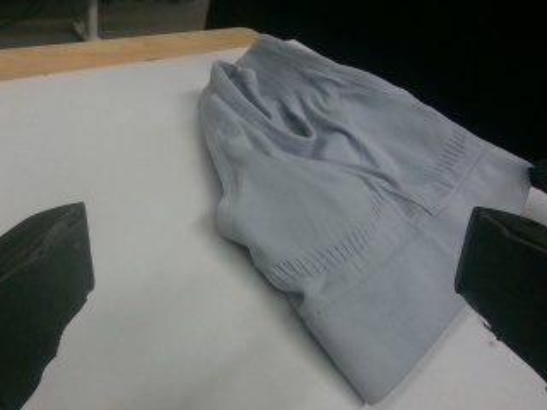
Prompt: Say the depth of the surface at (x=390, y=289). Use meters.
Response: Its depth is about 0.279 m.

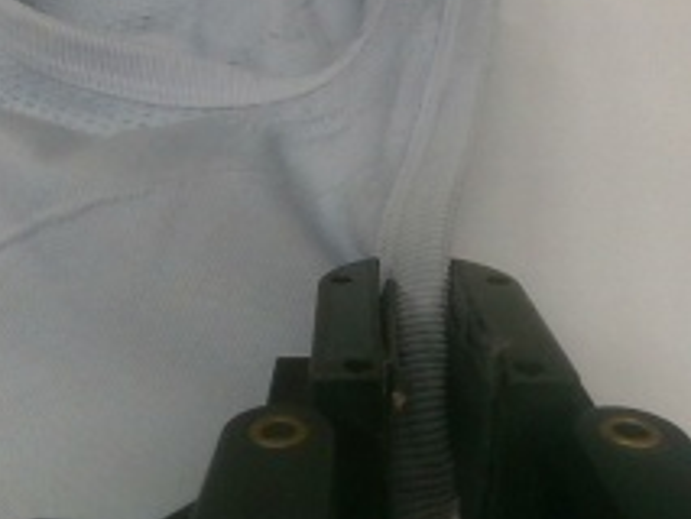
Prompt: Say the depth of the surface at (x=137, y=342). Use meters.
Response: Its depth is about 0.149 m.

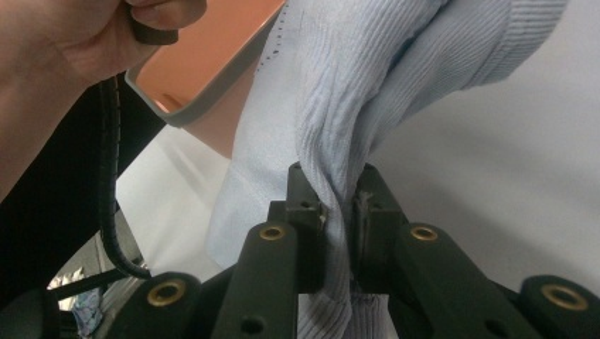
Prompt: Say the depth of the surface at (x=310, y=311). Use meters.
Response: Its depth is about 0.085 m.

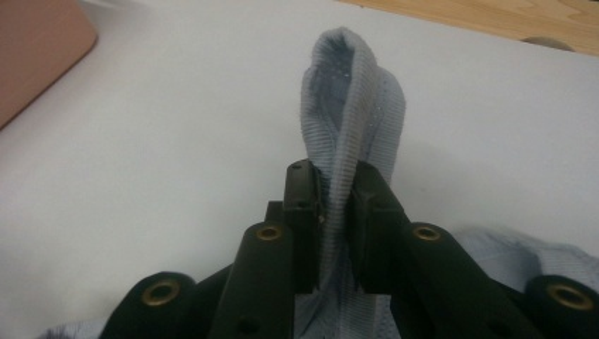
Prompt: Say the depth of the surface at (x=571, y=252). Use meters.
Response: Its depth is about 0.153 m.

